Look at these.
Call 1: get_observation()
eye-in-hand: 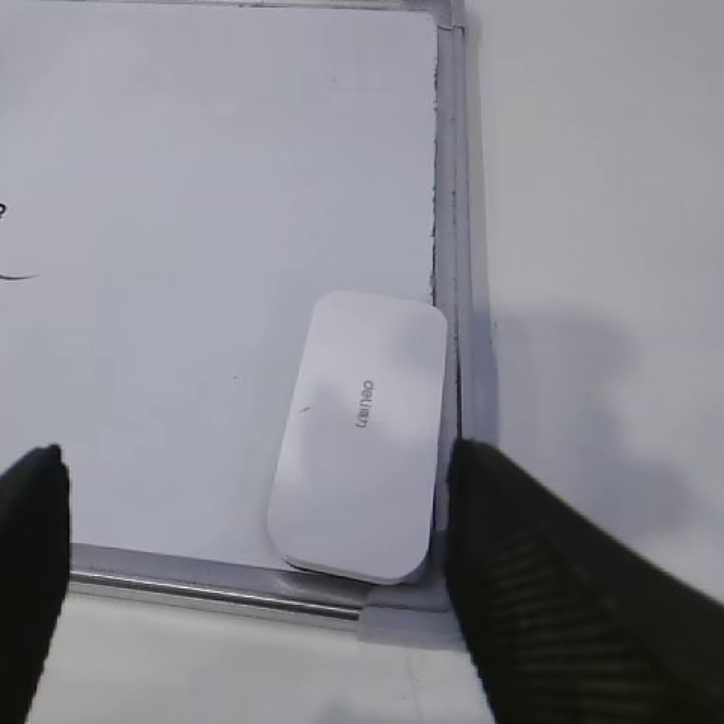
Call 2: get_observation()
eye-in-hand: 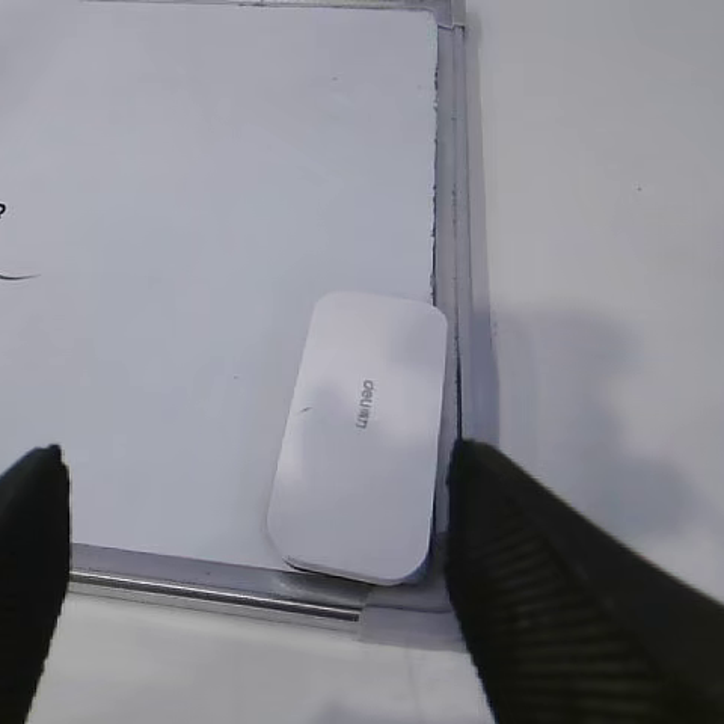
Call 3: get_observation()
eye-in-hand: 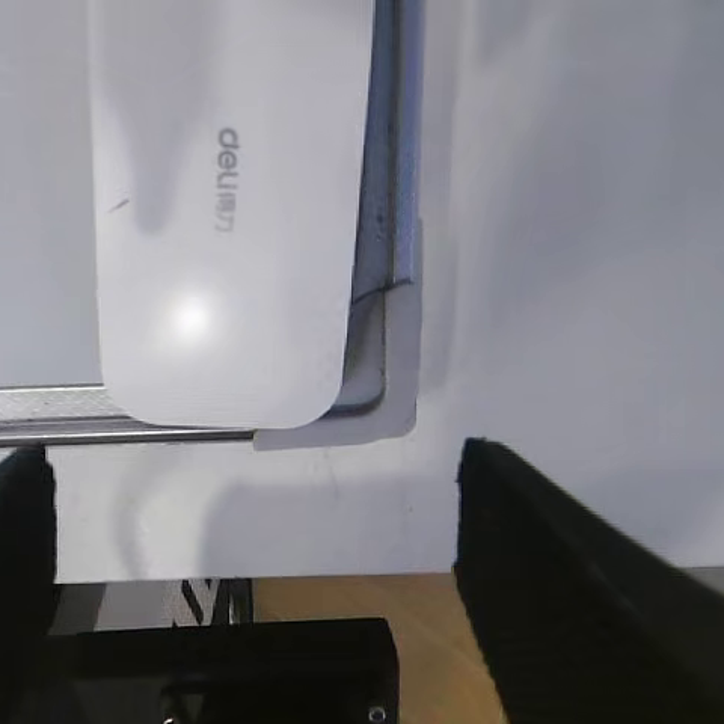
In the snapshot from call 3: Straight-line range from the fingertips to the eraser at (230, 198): three inches.
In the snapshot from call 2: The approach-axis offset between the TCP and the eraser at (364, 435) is six inches.
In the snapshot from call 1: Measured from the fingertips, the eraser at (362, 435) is seven inches away.
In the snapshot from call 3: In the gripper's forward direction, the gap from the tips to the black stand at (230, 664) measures four inches.
